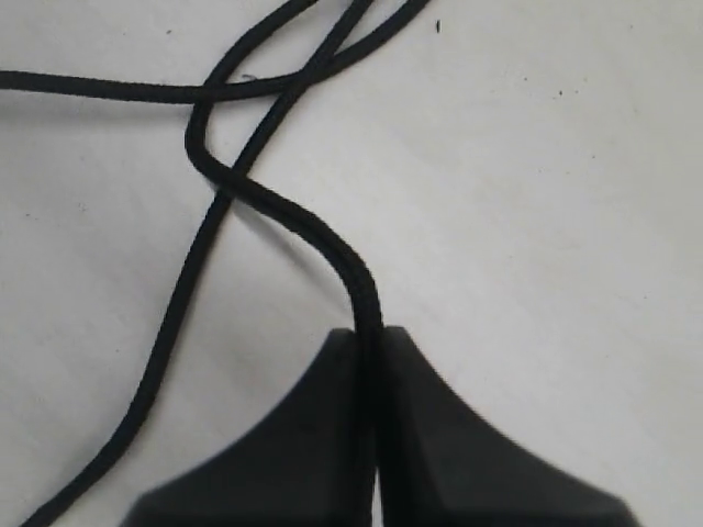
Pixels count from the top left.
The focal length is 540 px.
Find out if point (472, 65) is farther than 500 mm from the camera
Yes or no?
no
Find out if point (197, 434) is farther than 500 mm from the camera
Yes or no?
no
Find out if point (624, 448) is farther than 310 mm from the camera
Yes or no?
no
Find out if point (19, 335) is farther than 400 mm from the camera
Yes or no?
no
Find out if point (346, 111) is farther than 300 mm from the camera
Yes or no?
no
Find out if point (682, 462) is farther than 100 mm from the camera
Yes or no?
yes
